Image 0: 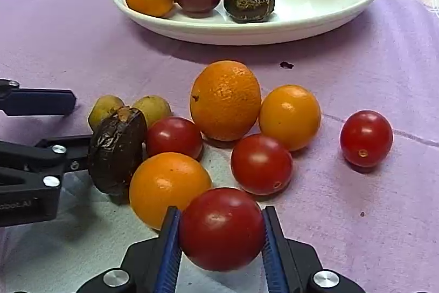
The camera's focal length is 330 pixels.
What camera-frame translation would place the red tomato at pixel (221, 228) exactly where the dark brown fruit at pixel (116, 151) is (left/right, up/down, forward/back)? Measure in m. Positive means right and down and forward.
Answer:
[-0.048, -0.021, 0.047]
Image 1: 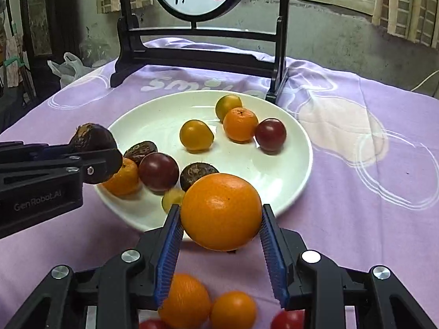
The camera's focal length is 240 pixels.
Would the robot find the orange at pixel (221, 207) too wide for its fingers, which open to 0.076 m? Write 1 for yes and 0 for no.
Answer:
0
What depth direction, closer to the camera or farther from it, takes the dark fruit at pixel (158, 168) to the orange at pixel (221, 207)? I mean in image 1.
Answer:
closer
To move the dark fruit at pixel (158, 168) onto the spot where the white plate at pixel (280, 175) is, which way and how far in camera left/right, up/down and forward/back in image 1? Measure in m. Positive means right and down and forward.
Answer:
[0.127, 0.011, 0.034]
